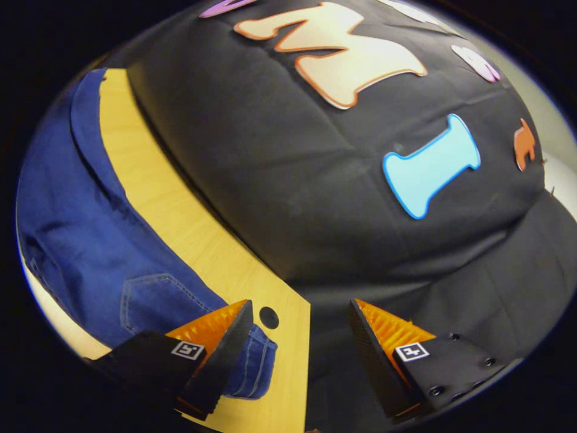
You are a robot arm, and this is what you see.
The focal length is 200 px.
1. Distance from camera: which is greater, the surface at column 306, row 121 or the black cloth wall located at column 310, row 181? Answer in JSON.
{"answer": "black cloth wall located at column 310, row 181"}
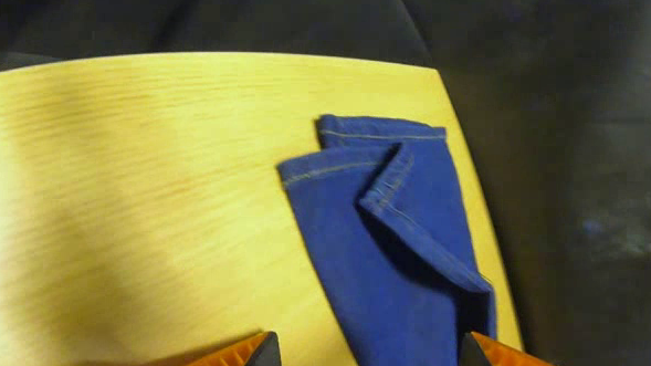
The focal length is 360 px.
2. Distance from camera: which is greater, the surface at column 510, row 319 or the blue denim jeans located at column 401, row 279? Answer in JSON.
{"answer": "surface at column 510, row 319"}
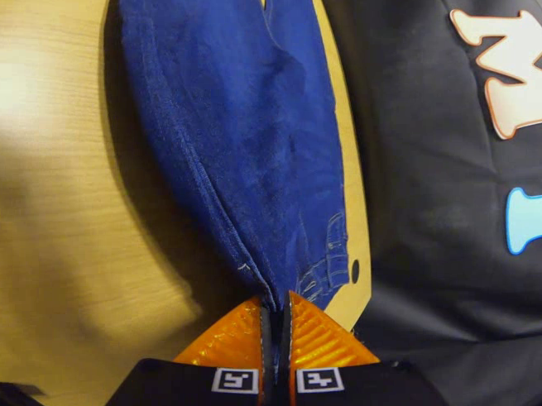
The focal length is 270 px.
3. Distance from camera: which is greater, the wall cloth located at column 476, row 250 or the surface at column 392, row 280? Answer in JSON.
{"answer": "surface at column 392, row 280"}
